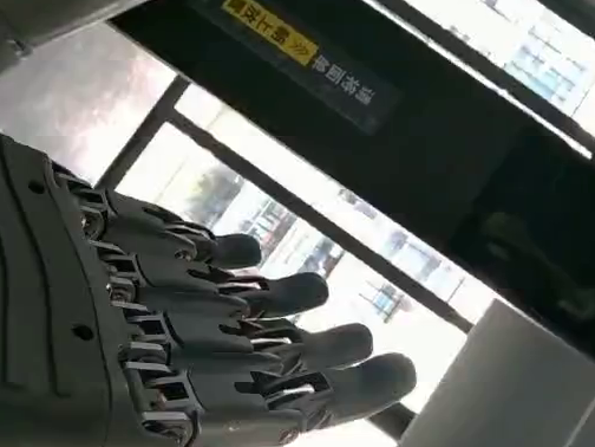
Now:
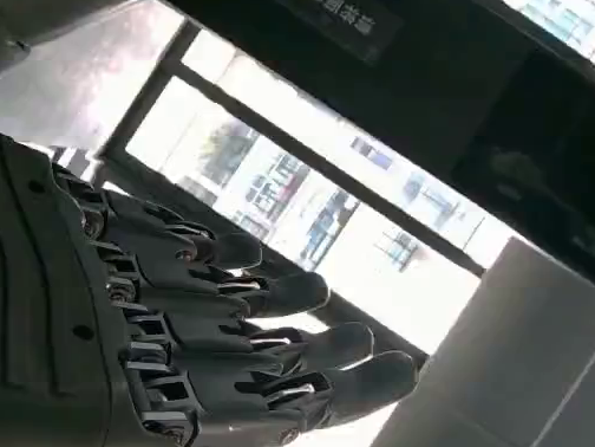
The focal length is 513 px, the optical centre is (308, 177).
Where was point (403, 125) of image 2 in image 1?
[400, 193]
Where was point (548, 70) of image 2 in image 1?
[541, 143]
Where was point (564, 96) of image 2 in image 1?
[557, 169]
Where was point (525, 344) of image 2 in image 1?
[512, 402]
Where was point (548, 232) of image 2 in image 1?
[542, 302]
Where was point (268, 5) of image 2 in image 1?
[272, 72]
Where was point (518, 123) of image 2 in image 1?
[512, 194]
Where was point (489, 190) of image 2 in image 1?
[484, 260]
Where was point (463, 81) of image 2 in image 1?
[459, 151]
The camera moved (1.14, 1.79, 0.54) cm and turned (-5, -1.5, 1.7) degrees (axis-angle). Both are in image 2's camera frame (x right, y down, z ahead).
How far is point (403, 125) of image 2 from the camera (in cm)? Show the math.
Same point in image 1: (400, 193)
Lens distortion: small
With the camera's turn undone = (400, 193) rotated by (5, 1.5, -1.7) degrees = (414, 145)
Parallax in y = 145 - 125 = 20 px
Pixels from centre = 145 - 177 = -32 px
Depth = (focal length × move down - pixels from centre × move ahead) / parallax = (513 × 1.79 - (-32) × 0.54) / 20 = (918.27 - (-17.28)) / 20 = 935.55 / 20 = 46.8 cm
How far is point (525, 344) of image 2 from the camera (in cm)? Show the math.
Same point in image 1: (512, 402)
Lens distortion: small
With the camera's turn undone = (512, 402) rotated by (5, 1.5, -1.7) degrees = (526, 346)
Parallax in y = 346 - 344 = 2 px, too small to triangulate
Estimated depth ≈ 284.7 cm
